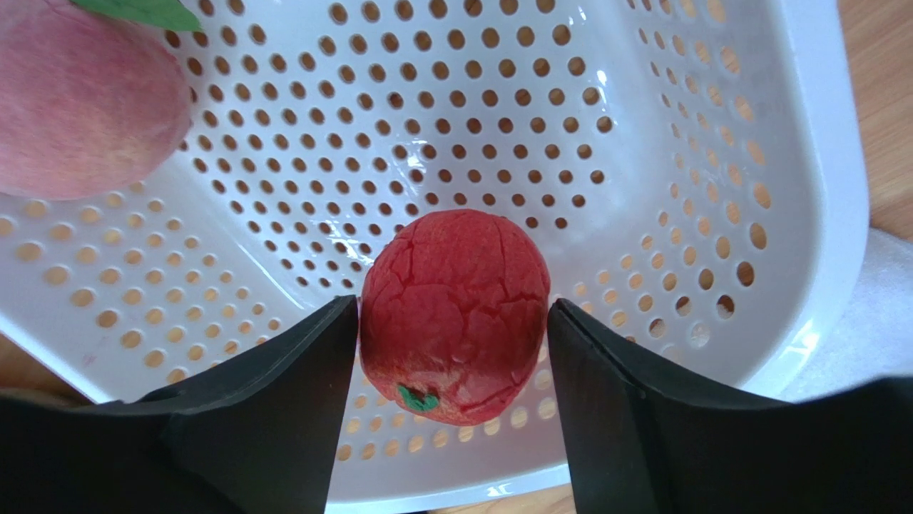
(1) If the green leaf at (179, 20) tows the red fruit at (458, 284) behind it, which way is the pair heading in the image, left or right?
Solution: left
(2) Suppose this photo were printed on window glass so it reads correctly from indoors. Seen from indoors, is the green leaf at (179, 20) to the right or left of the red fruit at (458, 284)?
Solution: left
